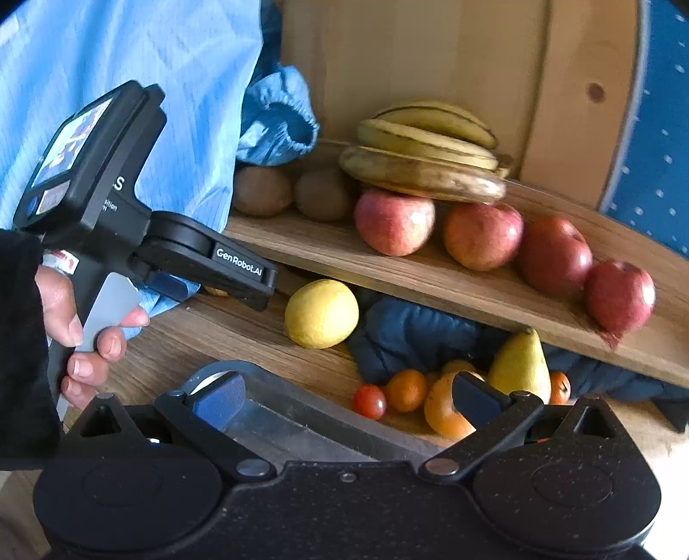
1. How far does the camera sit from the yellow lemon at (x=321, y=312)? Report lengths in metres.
0.245 metres
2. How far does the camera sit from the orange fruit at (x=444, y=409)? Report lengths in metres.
0.193 metres
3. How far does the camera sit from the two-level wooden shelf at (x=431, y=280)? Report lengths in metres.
0.240 metres
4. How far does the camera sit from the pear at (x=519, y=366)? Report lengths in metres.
0.192 metres
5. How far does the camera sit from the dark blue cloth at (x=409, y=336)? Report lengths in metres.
0.241 metres
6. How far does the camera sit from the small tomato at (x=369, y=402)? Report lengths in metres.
0.208 metres
